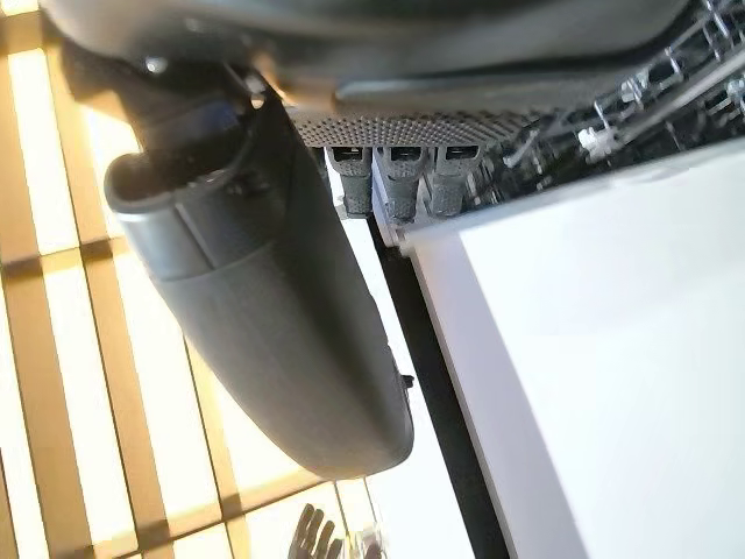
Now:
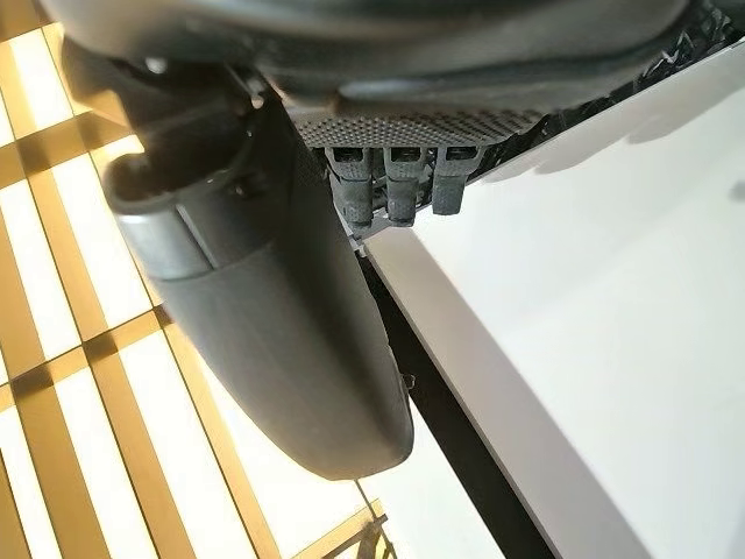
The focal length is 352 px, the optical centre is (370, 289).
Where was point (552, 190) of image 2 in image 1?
[612, 236]
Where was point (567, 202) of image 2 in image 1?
[624, 253]
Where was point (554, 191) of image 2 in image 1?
[614, 238]
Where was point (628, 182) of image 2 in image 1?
[687, 245]
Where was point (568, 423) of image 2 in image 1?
[571, 482]
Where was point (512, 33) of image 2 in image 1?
on the gripper
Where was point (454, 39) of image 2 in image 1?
on the gripper
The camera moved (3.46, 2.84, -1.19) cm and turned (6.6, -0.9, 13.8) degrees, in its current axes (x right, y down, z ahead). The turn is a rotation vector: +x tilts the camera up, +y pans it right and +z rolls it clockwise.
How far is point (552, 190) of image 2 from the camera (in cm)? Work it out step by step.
Match in image 1: (612, 236)
Lens distortion: small
With the camera's turn undone = (612, 236) rotated by (-6.6, 0.9, -13.8) degrees = (601, 220)
Disparity in x = 601 - 552 = 49 px
Pixels from centre = 601 - 370 = 231 px
Depth = (focal length · move right - pixels from centre · move ahead) / disparity = (352 · 3.46 - 231 · (-1.19)) / 49 = (1217.92 - (-274.89)) / 49 = 1492.81 / 49 = 30.5 cm
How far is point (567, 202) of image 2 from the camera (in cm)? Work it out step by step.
Match in image 1: (624, 253)
Lens distortion: small
With the camera's turn undone = (624, 253) rotated by (-6.6, 0.9, -13.8) degrees = (617, 233)
Disparity in x = 617 - 567 = 50 px
Pixels from centre = 617 - 370 = 247 px
Depth = (focal length · move right - pixels from centre · move ahead) / disparity = (352 · 3.46 - 247 · (-1.19)) / 50 = (1217.92 - (-293.93)) / 50 = 1511.85 / 50 = 30.2 cm
